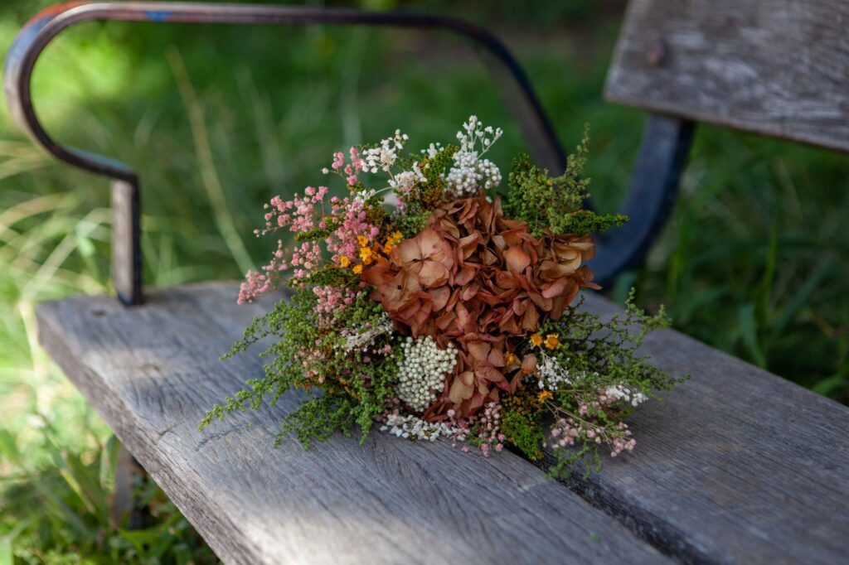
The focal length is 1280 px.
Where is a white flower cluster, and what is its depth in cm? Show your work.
Pixel: (472, 161)
Opposite edges: (466, 196), (476, 116)
Size in pixels = √((476 − 466)² + (196 − 116)²) = 81 px
Physical size ≈ 4.6 cm
Distance from the camera = focal length × physical size / size in pixels = 1280 × 4.6 / 81 = 72.7 cm
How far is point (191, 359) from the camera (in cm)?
83.1
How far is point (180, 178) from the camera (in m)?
1.586
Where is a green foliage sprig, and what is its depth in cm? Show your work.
Pixel: (555, 197)
Opposite edges: (507, 180), (627, 220)
Size in pixels = √((627 − 507)² + (220 − 180)²) = 126 px
Physical size ≈ 7.0 cm
Distance from the camera = focal length × physical size / size in pixels = 1280 × 7.0 / 126 = 71.1 cm
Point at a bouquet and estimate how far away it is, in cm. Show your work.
Pixel: (448, 309)
Opposite edges: (251, 272), (672, 380)
Size in pixels = √((672 − 251)² + (380 − 272)²) = 435 px
Physical size ≈ 24.2 cm
Distance from the camera = focal length × physical size / size in pixels = 1280 × 24.2 / 435 = 71.2 cm
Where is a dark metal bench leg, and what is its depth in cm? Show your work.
Pixel: (646, 197)
Opposite edges: (607, 285), (678, 118)
Size in pixels = √((678 − 607)² + (285 − 118)²) = 181 px
Physical size ≈ 15.1 cm
Distance from the camera = focal length × physical size / size in pixels = 1280 × 15.1 / 181 = 106.8 cm
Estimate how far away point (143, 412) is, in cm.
74.7
